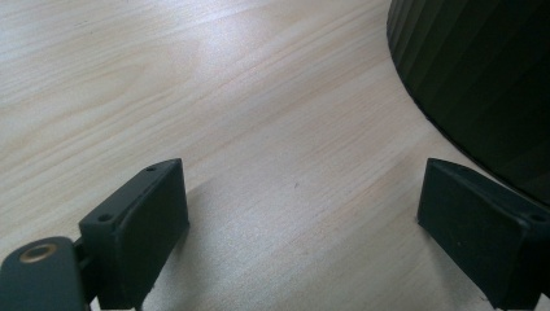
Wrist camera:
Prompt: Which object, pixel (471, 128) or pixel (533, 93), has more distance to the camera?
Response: pixel (471, 128)

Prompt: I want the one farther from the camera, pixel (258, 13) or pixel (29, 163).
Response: pixel (258, 13)

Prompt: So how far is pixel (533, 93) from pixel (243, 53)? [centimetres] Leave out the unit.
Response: 11.4

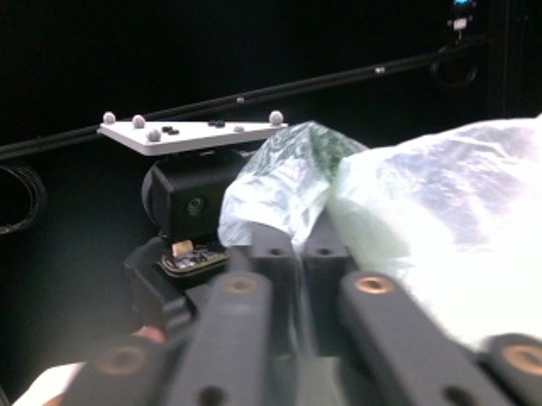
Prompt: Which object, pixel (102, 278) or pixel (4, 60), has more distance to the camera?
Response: pixel (102, 278)

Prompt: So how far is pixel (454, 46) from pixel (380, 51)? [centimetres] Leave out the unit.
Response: 33.6

